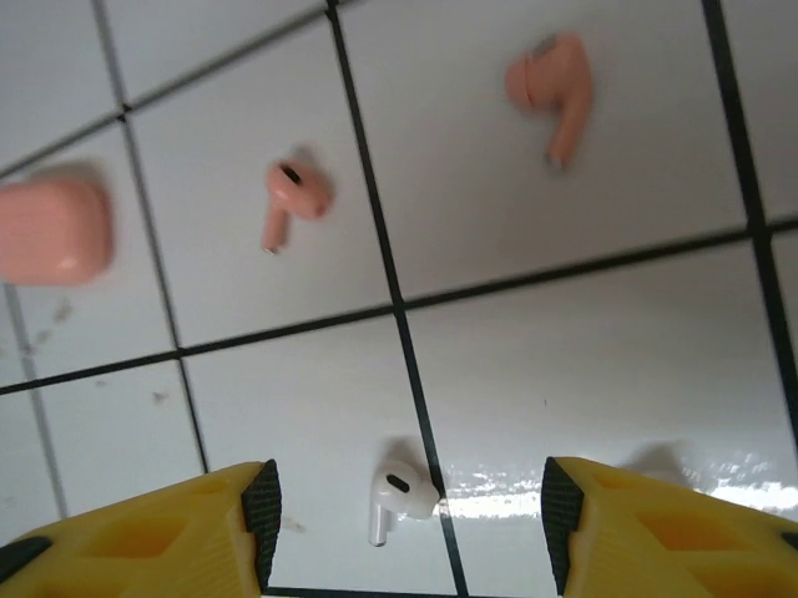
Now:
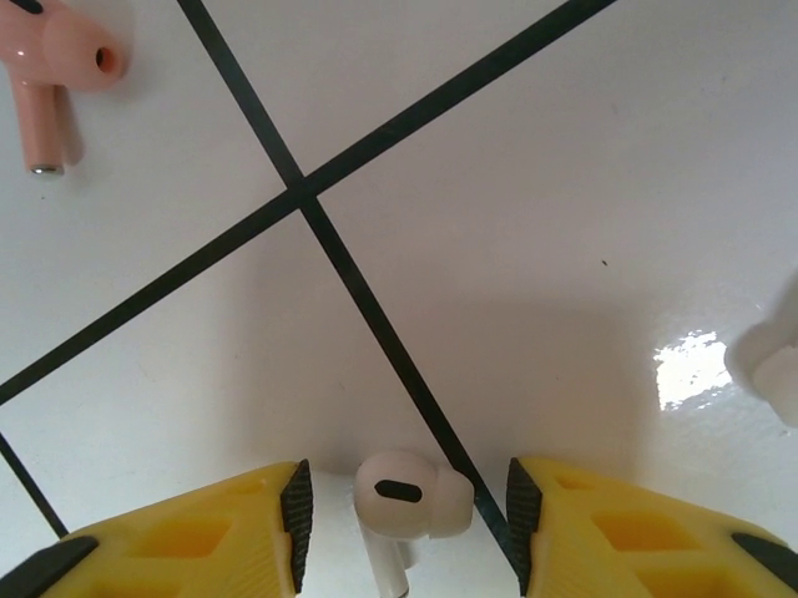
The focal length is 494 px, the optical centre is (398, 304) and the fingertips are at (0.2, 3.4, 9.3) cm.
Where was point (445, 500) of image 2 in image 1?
[421, 498]
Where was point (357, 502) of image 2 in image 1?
[373, 481]
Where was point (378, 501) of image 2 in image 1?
[385, 484]
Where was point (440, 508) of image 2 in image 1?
[417, 502]
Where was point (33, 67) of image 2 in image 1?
[284, 206]
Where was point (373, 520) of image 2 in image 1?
[379, 493]
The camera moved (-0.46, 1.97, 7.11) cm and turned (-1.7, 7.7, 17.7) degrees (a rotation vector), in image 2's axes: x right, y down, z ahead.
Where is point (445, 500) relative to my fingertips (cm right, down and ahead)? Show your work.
Same point in image 1: (421, 498)
Lens distortion: small
With the camera's turn undone = (421, 498) rotated by (1.7, -7.7, -17.7) degrees = (411, 475)
Disparity in x = 411 - 445 = -34 px
Pixels from centre = 411 - 398 = 13 px
Depth = (focal length * move right - pixels from centre * move ahead) / disparity = (494 * (-0.46) - 13 * 7.11) / (-34) = (-227.24 - 92.43) / (-34) = -319.67 / (-34) = 9.4 cm
Right of the camera = (x - centre x) * depth / focal length = (445 - 398) * 9.4 / 494 = 0.9 cm
Down from the camera = (y - centre y) * depth / focal length = (500 - 304) * 9.4 / 494 = 3.7 cm
Offset = (right, down, depth) - fingertips = (0.9, 3.7, 9.4) - (0.2, 3.4, 9.3) = (0.7, 0.3, 0.1) cm
Is that point where the fingertips would close? yes
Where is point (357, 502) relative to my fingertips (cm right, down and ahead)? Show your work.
Same point in image 1: (373, 481)
Lens distortion: small
With the camera's turn undone = (373, 481) rotated by (1.7, -7.7, -17.7) degrees = (360, 476)
Disparity in y = 476 - 502 = -26 px
Pixels from centre = 476 - 304 = 172 px
Depth = (focal length * move down - pixels from centre * move ahead) / disparity = (494 * 1.97 - 172 * 7.11) / (-26) = (973.18 - 1222.92) / (-26) = -249.74 / (-26) = 9.6 cm
Right of the camera = (x - centre x) * depth / focal length = (357 - 398) * 9.6 / 494 = -0.8 cm
Down from the camera = (y - centre y) * depth / focal length = (502 - 304) * 9.6 / 494 = 3.8 cm
Offset = (right, down, depth) - fingertips = (-0.8, 3.8, 9.6) - (0.2, 3.4, 9.3) = (-1.0, 0.4, 0.3) cm
Is that point where the fingertips would close? yes
